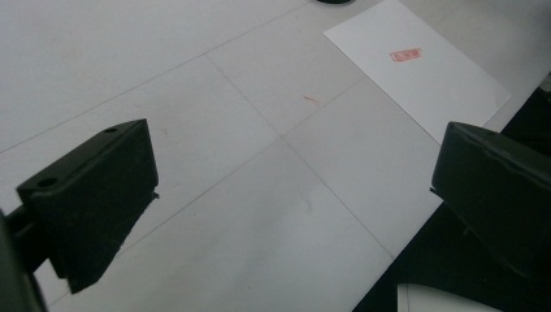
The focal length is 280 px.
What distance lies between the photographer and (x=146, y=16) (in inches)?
8.94

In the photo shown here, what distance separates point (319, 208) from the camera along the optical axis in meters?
0.18

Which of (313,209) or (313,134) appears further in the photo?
(313,134)

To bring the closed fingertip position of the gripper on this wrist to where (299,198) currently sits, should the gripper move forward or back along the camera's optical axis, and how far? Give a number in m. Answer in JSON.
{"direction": "forward", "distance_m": 0.075}

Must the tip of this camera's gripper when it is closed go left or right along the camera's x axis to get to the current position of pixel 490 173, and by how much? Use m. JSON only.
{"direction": "right", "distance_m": 0.050}

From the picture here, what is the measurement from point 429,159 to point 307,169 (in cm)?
9.7

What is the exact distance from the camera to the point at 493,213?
2.78 inches

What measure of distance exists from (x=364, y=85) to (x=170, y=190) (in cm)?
17.0

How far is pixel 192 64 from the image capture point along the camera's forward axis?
0.703 ft

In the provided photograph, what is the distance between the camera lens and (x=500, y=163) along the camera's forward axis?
6.8 centimetres

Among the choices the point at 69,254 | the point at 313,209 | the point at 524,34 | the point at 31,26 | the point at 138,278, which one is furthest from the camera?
the point at 524,34

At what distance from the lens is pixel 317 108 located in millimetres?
215

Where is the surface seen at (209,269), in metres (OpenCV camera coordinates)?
(-0.036, 0.063, 0.156)

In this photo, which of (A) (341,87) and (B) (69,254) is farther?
(A) (341,87)

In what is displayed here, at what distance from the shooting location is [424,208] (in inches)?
7.63

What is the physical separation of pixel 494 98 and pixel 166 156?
28.0cm

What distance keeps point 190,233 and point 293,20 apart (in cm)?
20.0

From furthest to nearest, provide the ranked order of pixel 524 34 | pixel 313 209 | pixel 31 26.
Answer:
1. pixel 524 34
2. pixel 31 26
3. pixel 313 209

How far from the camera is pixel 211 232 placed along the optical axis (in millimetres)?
165

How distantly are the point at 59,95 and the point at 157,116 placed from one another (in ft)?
0.21

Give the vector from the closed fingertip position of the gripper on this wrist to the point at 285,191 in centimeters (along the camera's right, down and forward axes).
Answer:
(0.2, 2.8, 7.5)

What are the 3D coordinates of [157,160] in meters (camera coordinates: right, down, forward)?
(-0.074, 0.003, 0.177)

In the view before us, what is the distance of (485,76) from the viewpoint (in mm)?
261

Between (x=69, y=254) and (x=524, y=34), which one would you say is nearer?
(x=69, y=254)

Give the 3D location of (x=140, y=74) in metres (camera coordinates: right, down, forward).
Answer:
(-0.097, -0.059, 0.203)

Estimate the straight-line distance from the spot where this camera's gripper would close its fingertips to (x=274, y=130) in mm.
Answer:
94
